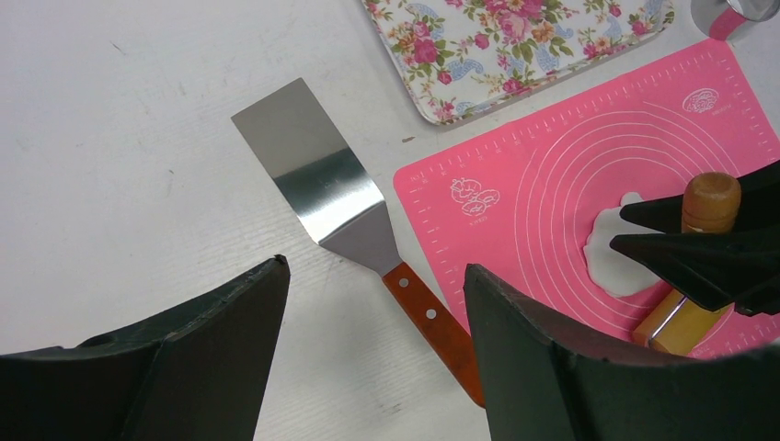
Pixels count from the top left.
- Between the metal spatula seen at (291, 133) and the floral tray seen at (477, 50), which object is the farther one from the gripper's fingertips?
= floral tray
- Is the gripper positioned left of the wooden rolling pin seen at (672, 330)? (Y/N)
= Y.
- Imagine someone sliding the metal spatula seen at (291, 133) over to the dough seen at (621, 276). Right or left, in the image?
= right
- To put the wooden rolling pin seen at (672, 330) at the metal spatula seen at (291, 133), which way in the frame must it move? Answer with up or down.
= up
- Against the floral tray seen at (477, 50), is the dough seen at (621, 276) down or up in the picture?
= down
